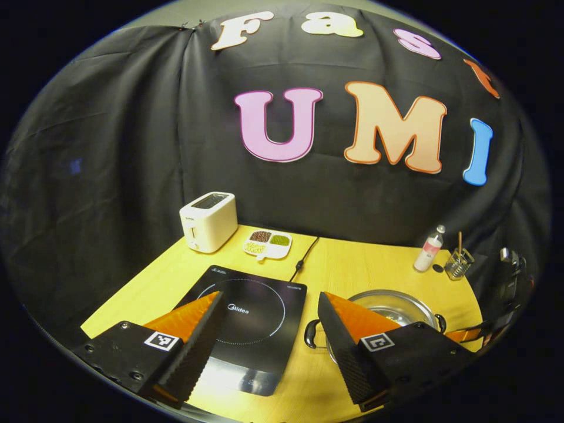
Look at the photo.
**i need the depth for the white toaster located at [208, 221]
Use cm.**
It's about 50.4 cm away.

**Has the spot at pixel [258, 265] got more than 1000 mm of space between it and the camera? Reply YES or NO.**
NO.

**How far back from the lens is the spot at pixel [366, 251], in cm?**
That's 60.4 cm.

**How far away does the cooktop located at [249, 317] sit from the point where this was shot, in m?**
0.312 m or so.

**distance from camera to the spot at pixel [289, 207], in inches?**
It's about 25.7 in away.

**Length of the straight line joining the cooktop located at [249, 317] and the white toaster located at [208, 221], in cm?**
I get 31.7 cm.

